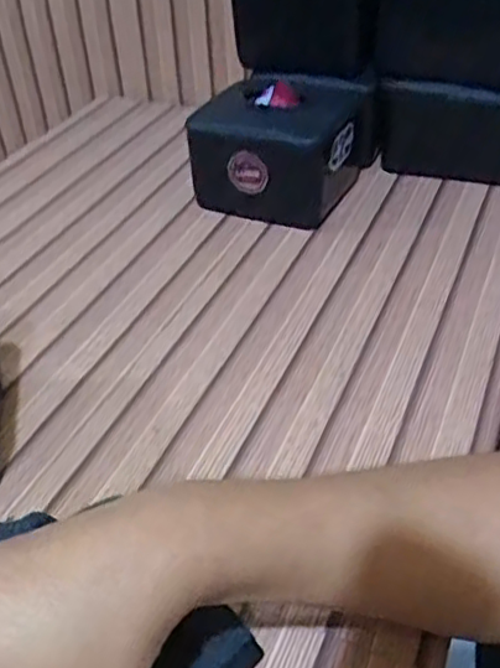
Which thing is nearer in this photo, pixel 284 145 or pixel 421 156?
pixel 284 145

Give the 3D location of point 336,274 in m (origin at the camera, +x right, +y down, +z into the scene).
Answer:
(0.067, -0.046, 0.577)

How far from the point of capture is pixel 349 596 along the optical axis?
0.975 ft

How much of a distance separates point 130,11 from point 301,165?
38.9 cm

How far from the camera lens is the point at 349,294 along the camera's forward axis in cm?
55.6

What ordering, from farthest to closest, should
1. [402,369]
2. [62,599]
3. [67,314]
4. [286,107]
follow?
[286,107] → [67,314] → [402,369] → [62,599]

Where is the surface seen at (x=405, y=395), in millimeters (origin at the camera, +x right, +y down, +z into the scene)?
(99, 40, 465)

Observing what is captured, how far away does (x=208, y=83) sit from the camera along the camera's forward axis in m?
0.862

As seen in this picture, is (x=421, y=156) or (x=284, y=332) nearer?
(x=284, y=332)

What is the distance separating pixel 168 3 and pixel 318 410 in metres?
0.577

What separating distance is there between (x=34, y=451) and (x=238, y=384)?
0.137 metres

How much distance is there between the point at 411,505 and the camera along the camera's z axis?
307mm

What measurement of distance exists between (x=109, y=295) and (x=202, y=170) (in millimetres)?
153

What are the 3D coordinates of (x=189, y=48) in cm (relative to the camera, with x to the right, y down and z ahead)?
(-6.9, -32.6, 85.5)

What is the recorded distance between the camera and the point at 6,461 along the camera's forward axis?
17.34 inches

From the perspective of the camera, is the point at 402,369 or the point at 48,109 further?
the point at 48,109

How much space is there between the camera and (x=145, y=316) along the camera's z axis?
0.557 metres

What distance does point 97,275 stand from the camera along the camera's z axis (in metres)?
0.605

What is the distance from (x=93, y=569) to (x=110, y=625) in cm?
2.0

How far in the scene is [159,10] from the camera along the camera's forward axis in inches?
33.35

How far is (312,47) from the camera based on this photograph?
0.694 meters

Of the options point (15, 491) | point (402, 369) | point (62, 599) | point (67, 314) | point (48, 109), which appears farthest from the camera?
point (48, 109)

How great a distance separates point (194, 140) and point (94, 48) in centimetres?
34.6
